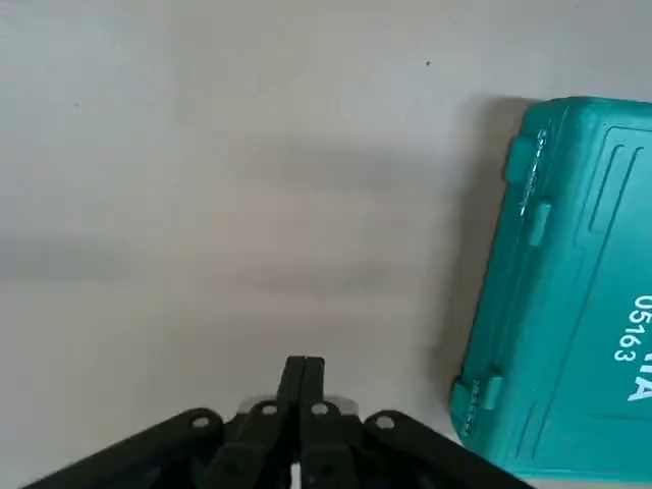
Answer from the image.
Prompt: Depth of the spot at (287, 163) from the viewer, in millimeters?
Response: 298mm.

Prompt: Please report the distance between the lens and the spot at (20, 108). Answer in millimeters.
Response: That's 248mm.

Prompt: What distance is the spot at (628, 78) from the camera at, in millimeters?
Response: Roughly 347mm from the viewpoint.

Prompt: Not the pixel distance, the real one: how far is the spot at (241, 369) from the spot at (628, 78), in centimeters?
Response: Just about 42.7cm.

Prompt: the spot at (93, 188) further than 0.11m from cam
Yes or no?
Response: Yes

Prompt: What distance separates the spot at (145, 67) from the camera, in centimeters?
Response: 25.7cm.

